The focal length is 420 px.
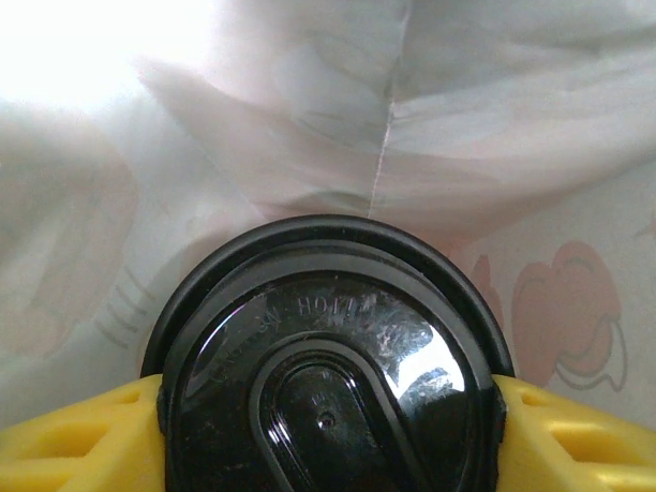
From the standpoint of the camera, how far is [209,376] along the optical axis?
0.268ft

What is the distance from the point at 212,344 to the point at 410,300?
4.1 cm

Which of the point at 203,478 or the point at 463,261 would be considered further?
the point at 463,261

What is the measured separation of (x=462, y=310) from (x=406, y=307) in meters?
0.018

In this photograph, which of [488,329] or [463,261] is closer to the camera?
[488,329]

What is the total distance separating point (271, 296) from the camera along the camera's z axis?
0.085 meters

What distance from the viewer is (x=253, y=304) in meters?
0.084

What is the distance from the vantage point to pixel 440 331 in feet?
0.280

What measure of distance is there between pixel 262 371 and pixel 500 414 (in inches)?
1.86

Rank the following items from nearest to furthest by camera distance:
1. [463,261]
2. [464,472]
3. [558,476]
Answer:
[558,476] < [464,472] < [463,261]

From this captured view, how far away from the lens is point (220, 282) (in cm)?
9.3

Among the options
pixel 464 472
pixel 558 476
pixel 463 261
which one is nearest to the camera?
pixel 558 476

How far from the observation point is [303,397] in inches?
3.25

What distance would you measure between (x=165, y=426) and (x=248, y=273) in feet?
0.116

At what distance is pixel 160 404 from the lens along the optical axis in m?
0.081

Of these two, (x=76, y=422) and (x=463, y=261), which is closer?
(x=76, y=422)

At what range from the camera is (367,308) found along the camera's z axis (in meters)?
0.085

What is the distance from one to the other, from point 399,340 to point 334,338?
0.013 m

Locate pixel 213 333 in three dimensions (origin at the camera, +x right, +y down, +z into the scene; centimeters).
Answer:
(-2.3, 1.8, 8.3)

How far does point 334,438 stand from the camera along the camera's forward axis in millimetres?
82

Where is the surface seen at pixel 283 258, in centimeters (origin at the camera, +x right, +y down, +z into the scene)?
(-0.9, 0.3, 8.5)

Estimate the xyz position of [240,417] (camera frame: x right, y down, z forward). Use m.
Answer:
(-0.017, 0.034, 0.081)

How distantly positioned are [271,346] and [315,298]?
1.3cm
